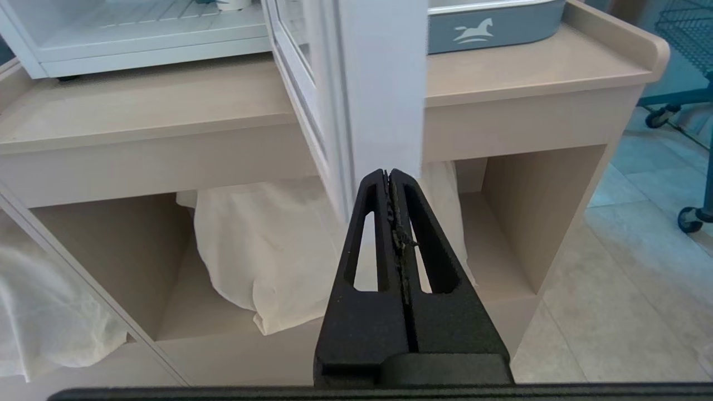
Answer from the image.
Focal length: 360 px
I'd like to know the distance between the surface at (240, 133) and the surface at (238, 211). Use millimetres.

248

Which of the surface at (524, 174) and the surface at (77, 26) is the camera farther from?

surface at (524, 174)

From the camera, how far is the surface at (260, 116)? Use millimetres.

416

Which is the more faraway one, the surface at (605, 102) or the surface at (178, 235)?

surface at (178, 235)

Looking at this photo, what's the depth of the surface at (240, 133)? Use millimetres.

432

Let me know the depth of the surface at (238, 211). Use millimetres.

647

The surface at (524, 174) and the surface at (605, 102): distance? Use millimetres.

311

